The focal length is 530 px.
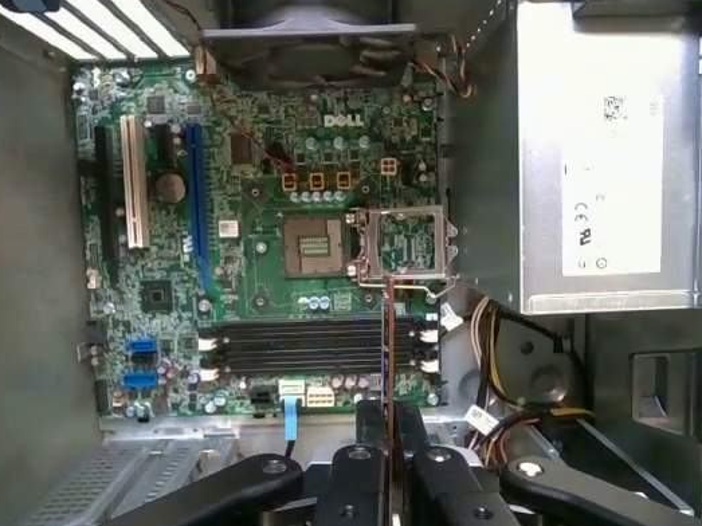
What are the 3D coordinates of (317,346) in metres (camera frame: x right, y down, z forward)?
(-0.023, 0.058, 0.367)

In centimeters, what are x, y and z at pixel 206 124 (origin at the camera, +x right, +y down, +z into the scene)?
(-9.8, -9.4, 35.9)

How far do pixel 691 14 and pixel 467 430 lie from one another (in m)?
0.281

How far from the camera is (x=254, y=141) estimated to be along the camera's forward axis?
358 mm

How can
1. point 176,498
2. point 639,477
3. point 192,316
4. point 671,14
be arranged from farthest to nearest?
point 192,316
point 639,477
point 671,14
point 176,498

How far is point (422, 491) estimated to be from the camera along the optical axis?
0.107 meters

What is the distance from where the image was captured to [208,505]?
0.308ft

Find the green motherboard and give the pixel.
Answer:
(254, 214)

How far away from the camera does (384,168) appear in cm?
35.7

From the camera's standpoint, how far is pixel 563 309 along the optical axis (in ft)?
0.747

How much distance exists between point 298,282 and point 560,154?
0.201m

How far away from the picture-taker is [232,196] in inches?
14.31

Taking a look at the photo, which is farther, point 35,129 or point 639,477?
point 35,129

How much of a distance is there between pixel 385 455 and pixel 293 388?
10.04 inches

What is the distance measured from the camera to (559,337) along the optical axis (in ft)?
1.254

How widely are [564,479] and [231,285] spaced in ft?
0.967

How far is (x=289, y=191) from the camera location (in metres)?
0.363

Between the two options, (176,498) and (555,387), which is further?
(555,387)
